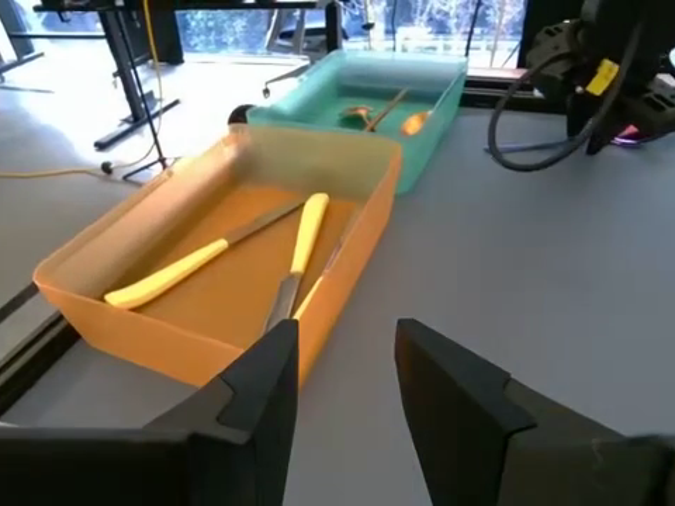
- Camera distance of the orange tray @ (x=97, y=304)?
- I'd estimate 0.8 feet.
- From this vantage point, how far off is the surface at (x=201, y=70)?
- Approximately 11.2 feet.
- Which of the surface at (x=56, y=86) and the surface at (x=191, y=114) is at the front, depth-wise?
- The surface at (x=191, y=114) is closer to the camera.
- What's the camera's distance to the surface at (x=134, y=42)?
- Looks like 8.5 feet.
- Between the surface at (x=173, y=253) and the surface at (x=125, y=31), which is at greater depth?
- The surface at (x=125, y=31) is further.
